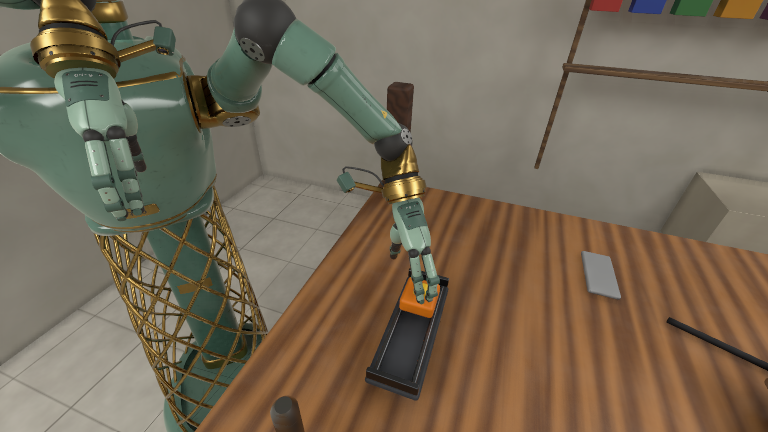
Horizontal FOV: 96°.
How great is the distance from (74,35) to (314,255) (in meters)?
1.586

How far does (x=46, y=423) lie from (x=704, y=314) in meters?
1.868

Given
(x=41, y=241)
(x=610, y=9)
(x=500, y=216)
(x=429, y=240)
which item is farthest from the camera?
(x=41, y=241)

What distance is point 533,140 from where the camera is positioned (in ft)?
5.857

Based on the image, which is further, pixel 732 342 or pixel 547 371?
pixel 732 342

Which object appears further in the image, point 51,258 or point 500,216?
point 51,258

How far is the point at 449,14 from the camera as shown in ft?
5.274

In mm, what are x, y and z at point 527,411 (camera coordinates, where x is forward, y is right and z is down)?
(499, 208, 283)

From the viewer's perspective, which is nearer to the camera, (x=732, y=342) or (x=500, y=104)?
(x=732, y=342)

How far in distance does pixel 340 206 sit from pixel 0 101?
5.964 feet

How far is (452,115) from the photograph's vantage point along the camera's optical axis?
1.857 metres

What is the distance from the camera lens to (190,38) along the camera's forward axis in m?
1.760

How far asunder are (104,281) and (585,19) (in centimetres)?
235.4

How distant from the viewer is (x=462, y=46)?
5.450 feet

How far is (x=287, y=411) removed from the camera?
31.5 cm

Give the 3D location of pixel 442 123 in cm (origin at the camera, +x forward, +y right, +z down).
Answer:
(189.9, 32.3, -51.0)

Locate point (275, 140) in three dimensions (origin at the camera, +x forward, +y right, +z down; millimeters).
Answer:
(2357, -743, -517)

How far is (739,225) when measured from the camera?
53.65 inches

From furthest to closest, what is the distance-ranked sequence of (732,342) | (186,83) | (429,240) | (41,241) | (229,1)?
(229,1) > (41,241) > (732,342) > (186,83) > (429,240)

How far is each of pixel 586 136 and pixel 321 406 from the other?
68.69 inches

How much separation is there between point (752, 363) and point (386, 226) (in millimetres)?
700

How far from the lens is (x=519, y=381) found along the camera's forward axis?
535mm

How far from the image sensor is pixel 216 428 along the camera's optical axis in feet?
1.540
